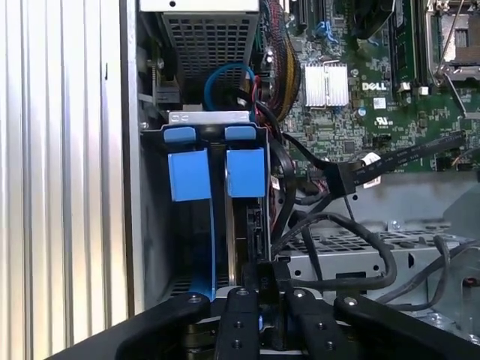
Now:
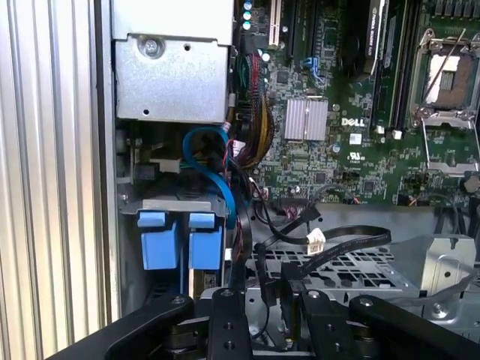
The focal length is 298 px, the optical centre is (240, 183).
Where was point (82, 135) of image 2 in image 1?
[91, 124]
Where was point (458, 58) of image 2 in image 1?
[467, 16]
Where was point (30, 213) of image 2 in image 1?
[30, 215]
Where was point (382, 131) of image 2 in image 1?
[407, 87]
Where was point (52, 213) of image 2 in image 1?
[54, 213]
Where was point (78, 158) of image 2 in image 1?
[86, 149]
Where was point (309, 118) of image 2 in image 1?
[329, 83]
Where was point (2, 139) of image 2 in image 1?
[5, 135]
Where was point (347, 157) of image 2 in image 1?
[374, 122]
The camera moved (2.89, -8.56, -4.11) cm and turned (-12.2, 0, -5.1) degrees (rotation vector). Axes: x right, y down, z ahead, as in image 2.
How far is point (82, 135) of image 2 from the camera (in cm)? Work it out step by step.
Match in image 1: (91, 124)
Lens distortion: small
With the camera's turn undone = (91, 124) rotated by (12.2, 0, 5.1) degrees = (89, 40)
Parallax in y = 40 - 135 = -95 px
Pixels from centre = 40 - 183 = -143 px
Depth = (focal length × move down - pixels from centre × move ahead) / parallax = (298 × (-8.56) - (-143) × (-4.11)) / (-95) = (-2550.88 - 587.73) / (-95) = -3138.61 / (-95) = 33.0 cm
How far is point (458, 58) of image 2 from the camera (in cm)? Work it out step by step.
Match in image 1: (467, 16)
Lens distortion: small
With the camera's turn undone = (467, 16) rotated by (12.2, 0, 5.1) degrees = (521, -54)
Parallax in y = -54 - 58 = -112 px
Pixels from centre = -54 - 183 = -237 px
Depth = (focal length × move down - pixels from centre × move ahead) / parallax = (298 × (-8.56) - (-237) × (-4.11)) / (-112) = (-2550.88 - 974.07) / (-112) = -3524.95 / (-112) = 31.5 cm
